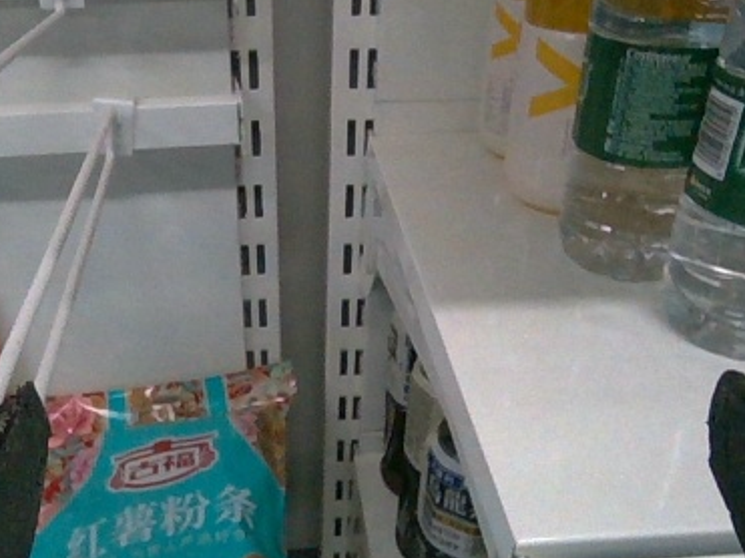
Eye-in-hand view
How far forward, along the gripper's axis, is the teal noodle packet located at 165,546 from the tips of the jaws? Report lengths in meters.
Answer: 0.254 m more.
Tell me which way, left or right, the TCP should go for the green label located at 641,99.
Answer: I'd say right.
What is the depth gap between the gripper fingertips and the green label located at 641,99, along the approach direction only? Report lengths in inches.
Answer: 9.7 in.
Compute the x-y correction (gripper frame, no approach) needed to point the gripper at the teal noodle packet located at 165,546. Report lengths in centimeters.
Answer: The in-plane displacement from the gripper axis to the teal noodle packet located at 165,546 amounts to 9.0 cm to the left and 34.2 cm down.
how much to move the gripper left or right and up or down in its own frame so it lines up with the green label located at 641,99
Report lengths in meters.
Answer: The sideways and vertical offset from the gripper's axis to the green label located at 641,99 is 0.136 m to the right and 0.051 m down.
